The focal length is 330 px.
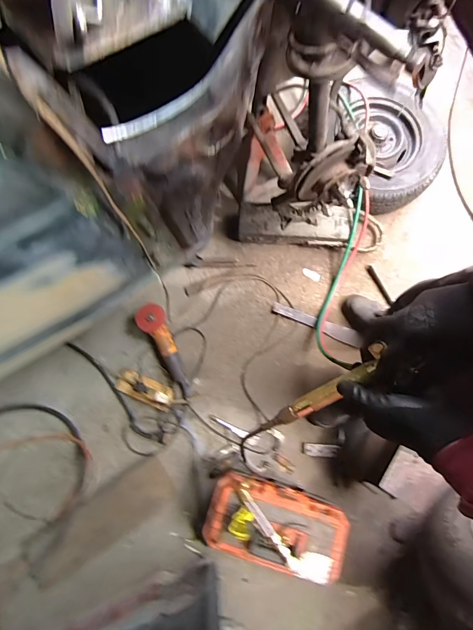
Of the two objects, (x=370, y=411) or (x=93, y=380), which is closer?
(x=370, y=411)

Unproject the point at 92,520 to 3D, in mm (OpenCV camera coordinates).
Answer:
(-455, 649, 1054)

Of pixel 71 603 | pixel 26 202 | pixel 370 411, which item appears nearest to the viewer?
pixel 26 202

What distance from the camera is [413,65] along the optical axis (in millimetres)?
295

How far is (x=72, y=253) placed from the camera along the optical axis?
40.2 centimetres

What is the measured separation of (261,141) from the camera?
36.79 inches

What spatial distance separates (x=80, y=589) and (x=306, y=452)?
33.60 inches

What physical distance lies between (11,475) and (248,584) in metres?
0.890

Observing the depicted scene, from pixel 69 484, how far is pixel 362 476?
41.10 inches

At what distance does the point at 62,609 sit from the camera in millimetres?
1042

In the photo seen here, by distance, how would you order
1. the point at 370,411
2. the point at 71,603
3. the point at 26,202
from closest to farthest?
the point at 26,202, the point at 370,411, the point at 71,603

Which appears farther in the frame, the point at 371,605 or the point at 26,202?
the point at 371,605

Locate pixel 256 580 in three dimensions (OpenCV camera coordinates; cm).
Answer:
(6.4, 86.9, 109.2)

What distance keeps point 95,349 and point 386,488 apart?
1.055 m

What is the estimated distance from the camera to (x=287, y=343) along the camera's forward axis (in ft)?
4.084

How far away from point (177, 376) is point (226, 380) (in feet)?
0.581

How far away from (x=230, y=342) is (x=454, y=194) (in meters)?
1.140

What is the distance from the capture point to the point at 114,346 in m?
1.270

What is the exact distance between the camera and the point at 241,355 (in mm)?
1243

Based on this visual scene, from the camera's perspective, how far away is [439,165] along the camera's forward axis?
4.230 ft

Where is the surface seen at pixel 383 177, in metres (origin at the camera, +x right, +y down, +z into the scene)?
(0.537, -0.503, 1.224)

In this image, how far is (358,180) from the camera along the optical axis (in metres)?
0.894
